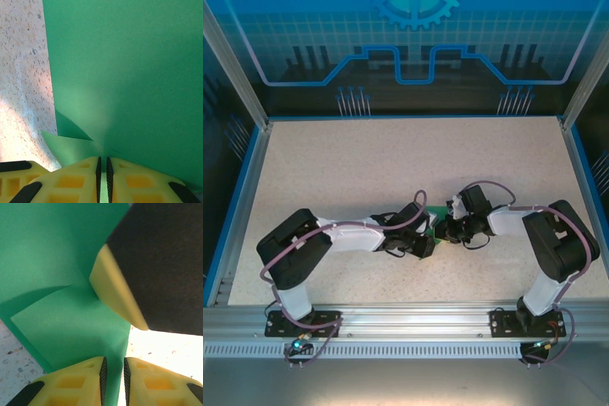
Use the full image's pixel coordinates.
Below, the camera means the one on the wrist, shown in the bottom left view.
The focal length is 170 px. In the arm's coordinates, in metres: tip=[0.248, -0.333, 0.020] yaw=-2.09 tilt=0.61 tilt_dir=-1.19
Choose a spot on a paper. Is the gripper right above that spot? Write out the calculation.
Paper: at (41, 258)
Where the gripper would land: (110, 360)
Gap right in the picture ≈ -0.038 m
Gap up in the picture ≈ 0.059 m
Picture right, in the arm's axes = (cos(yaw), sin(yaw)) = (cos(-2.09), sin(-2.09)) = (-0.496, -0.868)
Picture up, in the arm's axes = (-sin(yaw), cos(yaw)) = (0.868, -0.496)
Move = gap right * picture right + gap up * picture up = -0.038 * (-0.496, -0.868) + 0.059 * (0.868, -0.496) = (0.070, 0.004) m
Goal = tip + move = (0.248, -0.333) + (0.070, 0.004) = (0.318, -0.329) m
Distance to move = sqrt(0.070^2 + 0.004^2) = 0.070 m
Lined up (within 0.02 m)? 0.070 >= 0.02, so no
